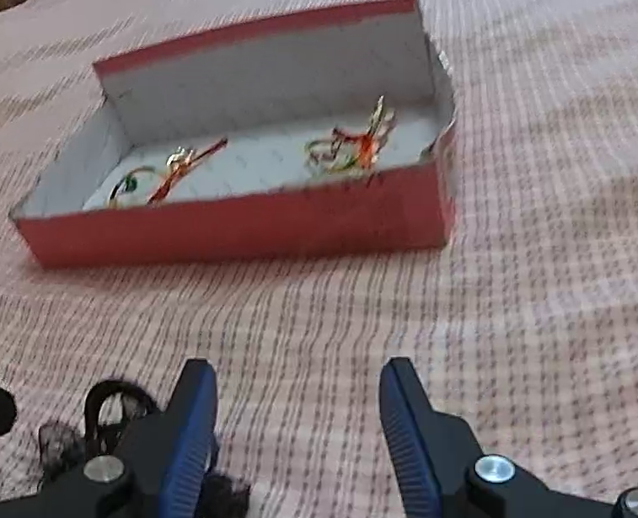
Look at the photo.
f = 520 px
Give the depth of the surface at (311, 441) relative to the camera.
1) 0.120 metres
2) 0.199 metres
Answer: 2
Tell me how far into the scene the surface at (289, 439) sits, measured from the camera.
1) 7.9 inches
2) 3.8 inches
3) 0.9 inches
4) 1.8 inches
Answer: 1
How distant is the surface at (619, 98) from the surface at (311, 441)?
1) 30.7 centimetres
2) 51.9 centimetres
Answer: 1
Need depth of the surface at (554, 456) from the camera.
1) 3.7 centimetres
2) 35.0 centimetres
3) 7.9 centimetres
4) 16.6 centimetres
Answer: 4
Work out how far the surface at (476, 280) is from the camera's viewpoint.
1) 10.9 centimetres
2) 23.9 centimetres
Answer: 2
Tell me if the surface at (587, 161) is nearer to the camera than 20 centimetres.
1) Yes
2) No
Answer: 2
